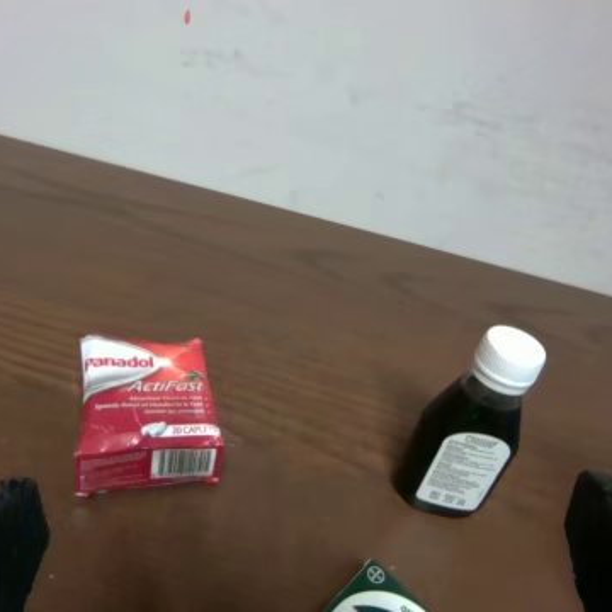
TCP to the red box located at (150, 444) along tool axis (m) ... 0.14
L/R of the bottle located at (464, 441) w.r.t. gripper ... right
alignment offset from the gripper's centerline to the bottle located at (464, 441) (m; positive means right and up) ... [0.09, -0.11]
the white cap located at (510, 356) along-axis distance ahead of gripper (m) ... 0.15
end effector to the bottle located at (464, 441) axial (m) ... 0.15
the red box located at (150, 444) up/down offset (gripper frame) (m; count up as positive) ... -0.10
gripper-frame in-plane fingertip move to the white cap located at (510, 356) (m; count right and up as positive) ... [0.10, -0.06]
